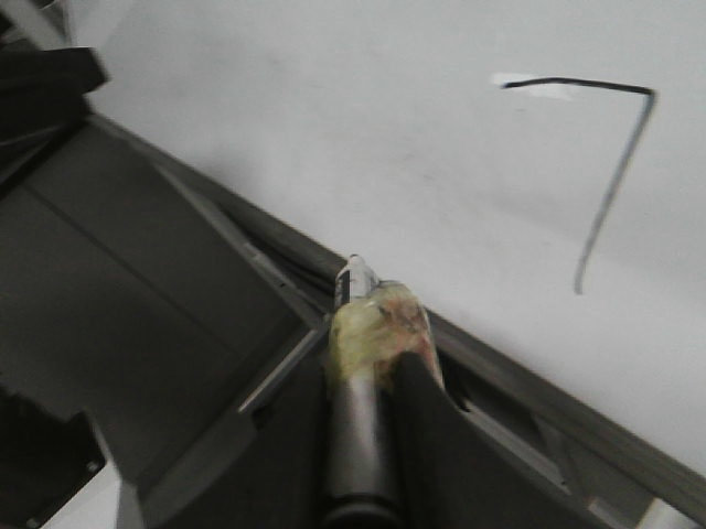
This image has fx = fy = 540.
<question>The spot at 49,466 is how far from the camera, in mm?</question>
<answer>469mm.</answer>
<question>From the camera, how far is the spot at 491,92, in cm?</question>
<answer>26.0cm.</answer>
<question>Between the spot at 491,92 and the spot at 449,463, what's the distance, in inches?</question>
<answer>8.7in.</answer>
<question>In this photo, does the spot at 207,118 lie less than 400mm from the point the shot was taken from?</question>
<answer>No.</answer>
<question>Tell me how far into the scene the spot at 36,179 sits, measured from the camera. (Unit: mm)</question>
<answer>922mm.</answer>
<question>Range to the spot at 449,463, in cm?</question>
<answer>7.3cm.</answer>
